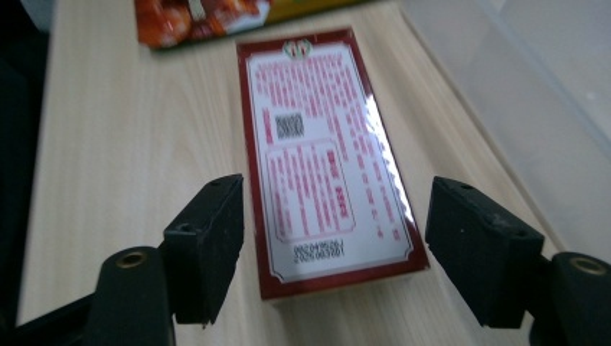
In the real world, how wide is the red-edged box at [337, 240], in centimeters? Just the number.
5.5
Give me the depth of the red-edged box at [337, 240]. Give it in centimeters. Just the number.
11.0
